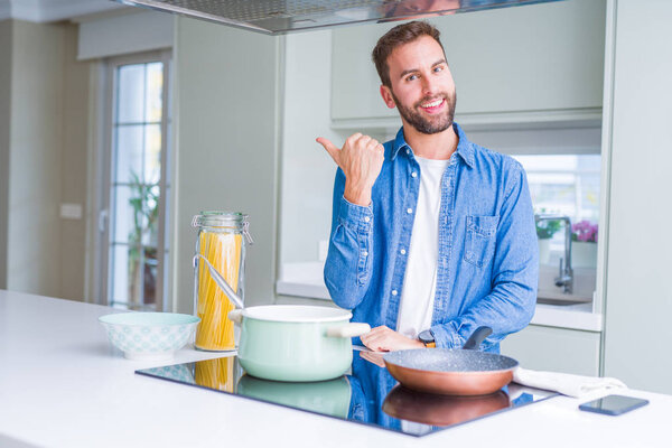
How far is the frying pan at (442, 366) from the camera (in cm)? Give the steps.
Edges: (392, 376), (518, 365)
True size across the line of sight ≈ 18.2 cm
Size in pixels = √((518 − 392)² + (376 − 365)²) = 126 px
Focal length ≈ 760 px
Depth = focal length × true size / size in pixels = 760 × 18.2 / 126 = 109.8 cm
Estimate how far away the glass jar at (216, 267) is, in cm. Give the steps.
Edges: (221, 211), (224, 351)
True size across the line of sight ≈ 27.1 cm
Size in pixels = √((224 − 221)² + (351 − 211)²) = 140 px
Depth = focal length × true size / size in pixels = 760 × 27.1 / 140 = 147.1 cm
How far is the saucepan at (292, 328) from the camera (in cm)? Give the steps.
Edges: (195, 259), (369, 326)
True size across the line of sight ≈ 28.1 cm
Size in pixels = √((369 − 195)² + (326 − 259)²) = 186 px
Depth = focal length × true size / size in pixels = 760 × 28.1 / 186 = 114.8 cm
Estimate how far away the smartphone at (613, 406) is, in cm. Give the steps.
Edges: (579, 405), (647, 404)
True size across the line of sight ≈ 9.7 cm
Size in pixels = √((647 − 579)² + (405 − 404)²) = 68 px
Depth = focal length × true size / size in pixels = 760 × 9.7 / 68 = 108.4 cm
